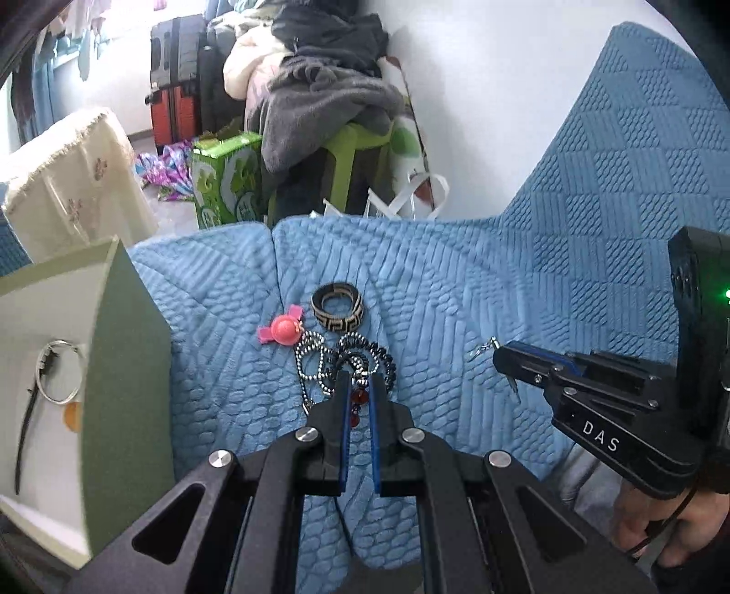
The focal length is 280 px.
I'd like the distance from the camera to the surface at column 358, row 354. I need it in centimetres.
22.8 centimeters
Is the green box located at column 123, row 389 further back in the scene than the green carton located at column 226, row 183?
no
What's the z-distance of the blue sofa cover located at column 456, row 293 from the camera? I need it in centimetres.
30.7 centimeters
